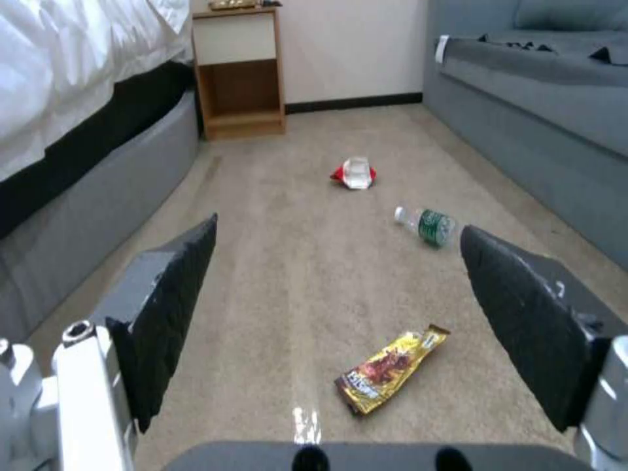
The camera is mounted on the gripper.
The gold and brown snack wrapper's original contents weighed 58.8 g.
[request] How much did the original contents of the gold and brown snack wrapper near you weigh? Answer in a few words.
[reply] 58.8 g
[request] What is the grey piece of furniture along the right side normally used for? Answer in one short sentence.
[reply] It is normally used for sitting on.
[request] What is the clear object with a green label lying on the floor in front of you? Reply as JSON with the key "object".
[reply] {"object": "bottle"}
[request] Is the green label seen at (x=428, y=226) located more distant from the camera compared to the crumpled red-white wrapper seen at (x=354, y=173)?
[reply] no
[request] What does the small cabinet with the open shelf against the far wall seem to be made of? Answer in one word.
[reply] Wood
